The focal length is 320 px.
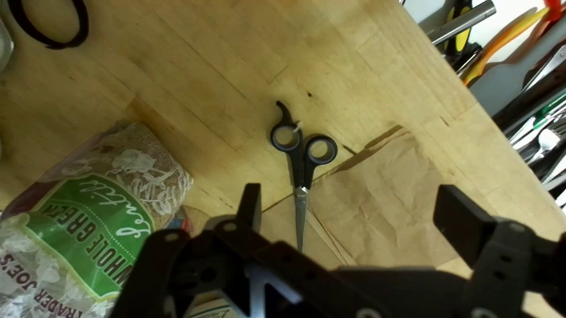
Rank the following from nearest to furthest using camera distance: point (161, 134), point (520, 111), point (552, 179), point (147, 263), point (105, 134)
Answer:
point (147, 263), point (105, 134), point (161, 134), point (520, 111), point (552, 179)

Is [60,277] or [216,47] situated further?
[216,47]

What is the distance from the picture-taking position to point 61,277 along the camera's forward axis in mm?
185

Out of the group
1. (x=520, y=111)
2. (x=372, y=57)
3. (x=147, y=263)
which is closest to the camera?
(x=147, y=263)

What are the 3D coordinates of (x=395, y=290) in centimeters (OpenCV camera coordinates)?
(2.9, 3.5, 8.7)

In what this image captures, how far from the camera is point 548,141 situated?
1.484 ft

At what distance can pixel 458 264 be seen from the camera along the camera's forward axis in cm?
34.8

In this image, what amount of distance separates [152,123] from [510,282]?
0.292 meters

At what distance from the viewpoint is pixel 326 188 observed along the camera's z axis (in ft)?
1.040

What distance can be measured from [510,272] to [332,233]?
0.866ft

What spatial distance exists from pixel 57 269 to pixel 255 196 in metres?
0.132

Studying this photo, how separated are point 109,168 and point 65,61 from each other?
0.393 ft

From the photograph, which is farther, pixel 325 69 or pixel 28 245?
pixel 325 69

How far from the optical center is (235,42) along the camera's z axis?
0.262 meters

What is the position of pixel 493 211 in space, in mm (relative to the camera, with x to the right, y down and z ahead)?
(201, 50, 314)

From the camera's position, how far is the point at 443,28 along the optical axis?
15.06 inches

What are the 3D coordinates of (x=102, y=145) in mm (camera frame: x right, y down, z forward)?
(-148, -12, 262)

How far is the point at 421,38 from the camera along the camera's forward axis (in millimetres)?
248

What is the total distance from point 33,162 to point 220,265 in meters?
0.326

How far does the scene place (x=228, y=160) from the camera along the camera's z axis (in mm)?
314

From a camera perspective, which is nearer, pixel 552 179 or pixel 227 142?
pixel 227 142

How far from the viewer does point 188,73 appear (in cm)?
27.7

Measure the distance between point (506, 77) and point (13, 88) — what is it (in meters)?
0.551
